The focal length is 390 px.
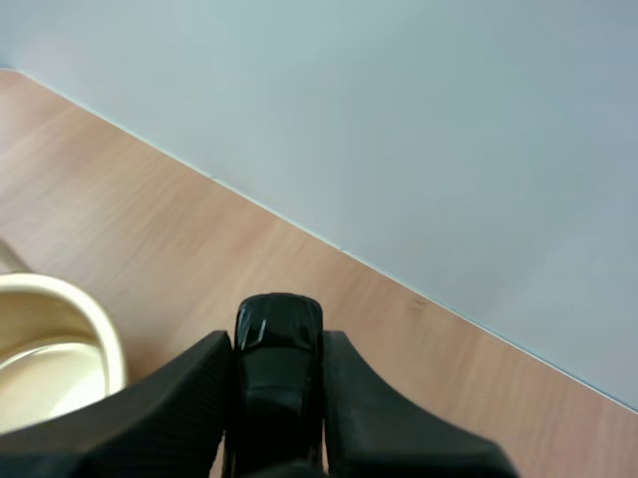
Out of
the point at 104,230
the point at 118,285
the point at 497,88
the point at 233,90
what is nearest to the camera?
the point at 497,88

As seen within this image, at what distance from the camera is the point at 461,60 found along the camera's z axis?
135 millimetres

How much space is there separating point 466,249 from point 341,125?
0.096 meters

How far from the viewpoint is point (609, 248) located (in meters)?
0.158

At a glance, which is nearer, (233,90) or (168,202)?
(233,90)

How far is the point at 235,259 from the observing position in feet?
1.001

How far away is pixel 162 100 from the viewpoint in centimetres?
28.7

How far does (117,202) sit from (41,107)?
17.5cm

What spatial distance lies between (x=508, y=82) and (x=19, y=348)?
1.068 ft

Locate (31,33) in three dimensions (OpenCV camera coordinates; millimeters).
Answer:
(-255, -185, 337)

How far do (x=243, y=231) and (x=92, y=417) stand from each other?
0.852 feet

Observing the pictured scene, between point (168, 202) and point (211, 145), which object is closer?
point (211, 145)

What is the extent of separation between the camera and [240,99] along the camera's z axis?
0.751 ft

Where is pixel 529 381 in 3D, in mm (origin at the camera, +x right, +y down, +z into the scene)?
(137, 91, 251)

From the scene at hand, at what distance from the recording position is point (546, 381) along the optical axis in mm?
251

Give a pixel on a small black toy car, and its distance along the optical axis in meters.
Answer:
[277,369], 0.100 meters

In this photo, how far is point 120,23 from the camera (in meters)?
0.241

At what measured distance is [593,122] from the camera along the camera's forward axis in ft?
0.409
